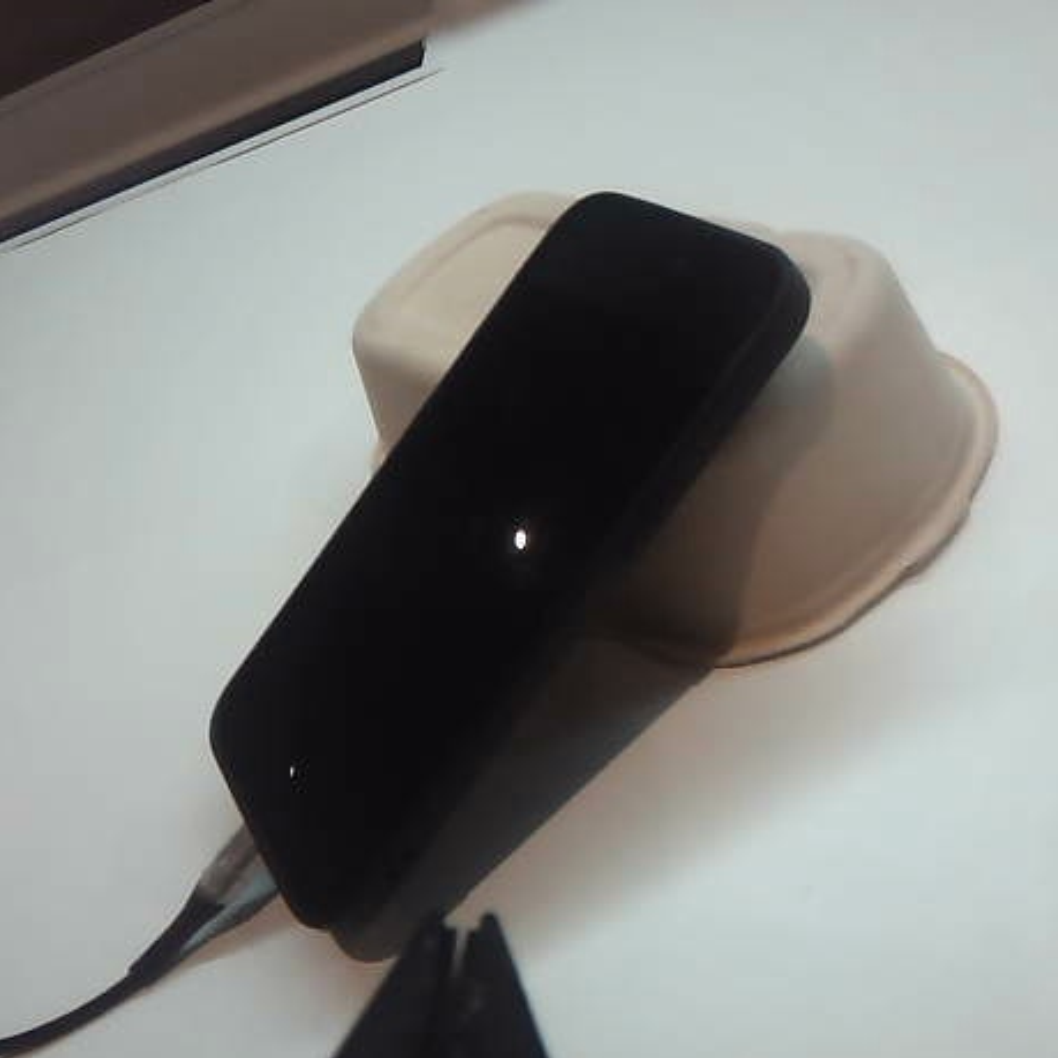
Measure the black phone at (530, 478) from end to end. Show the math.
True size ≈ 16.0 cm
Edge pixels: (261, 847), (715, 226)
Size in pixels = sqrt((715 - 261)^2 + (847 - 226)^2) = 769 px
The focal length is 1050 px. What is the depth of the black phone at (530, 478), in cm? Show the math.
Depth = focal length * true size / size in pixels = 1050 * 16.0 / 769 = 21.8 cm
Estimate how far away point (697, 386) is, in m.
0.20
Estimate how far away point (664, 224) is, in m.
0.22
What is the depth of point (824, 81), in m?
0.40
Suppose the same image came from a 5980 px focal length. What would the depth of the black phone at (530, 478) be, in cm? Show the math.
Depth = focal length * true size / size in pixels = 5980 * 16.0 / 769 = 124.4 cm
